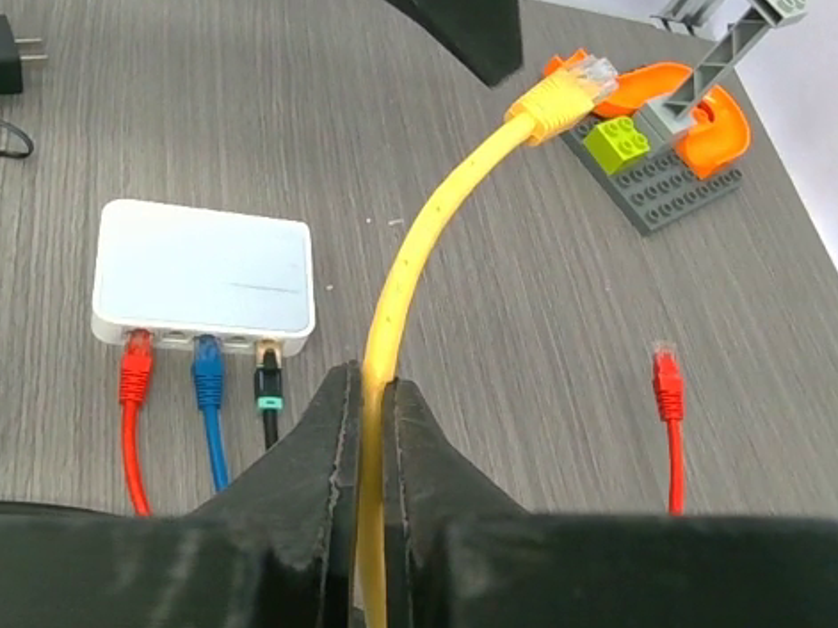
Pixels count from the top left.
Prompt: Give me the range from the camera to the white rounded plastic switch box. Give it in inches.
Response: It's about 14.6 inches away.

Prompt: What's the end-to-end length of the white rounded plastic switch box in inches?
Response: I'd say 4.1 inches.

